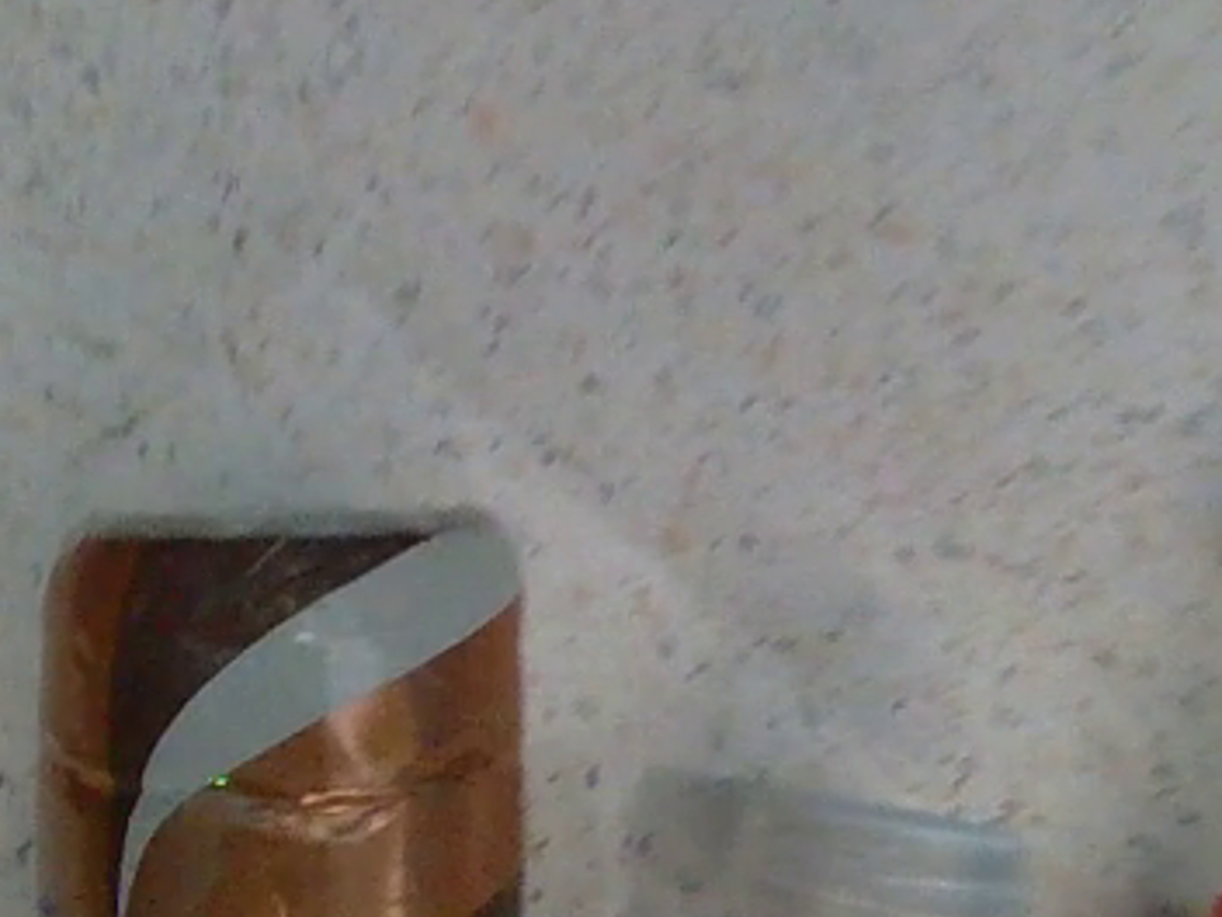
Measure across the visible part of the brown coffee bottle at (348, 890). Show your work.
True size ≈ 5.4 cm
Opposite edges: (43, 890), (519, 890)
Size in the image = 519 − 43 = 476 px
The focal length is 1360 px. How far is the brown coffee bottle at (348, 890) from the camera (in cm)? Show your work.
Distance = focal length × true size ÷ size in the image = 1360 × 5.4 ÷ 476 = 15.4 cm
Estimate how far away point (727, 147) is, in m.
0.236
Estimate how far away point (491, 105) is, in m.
0.228
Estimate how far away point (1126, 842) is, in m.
0.227
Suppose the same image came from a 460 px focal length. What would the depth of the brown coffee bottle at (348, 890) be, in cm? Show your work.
Distance = focal length × true size ÷ size in the image = 460 × 5.4 ÷ 476 = 5.2 cm
